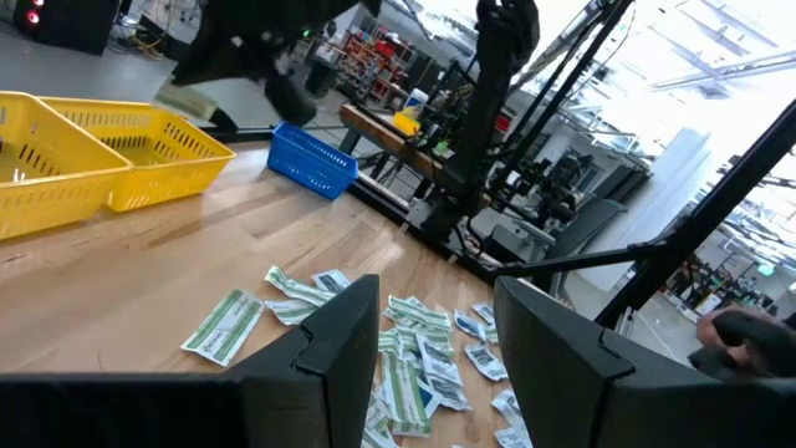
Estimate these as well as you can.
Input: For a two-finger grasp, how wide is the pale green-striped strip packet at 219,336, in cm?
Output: 3.5
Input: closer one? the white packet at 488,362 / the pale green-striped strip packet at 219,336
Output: pale green-striped strip packet
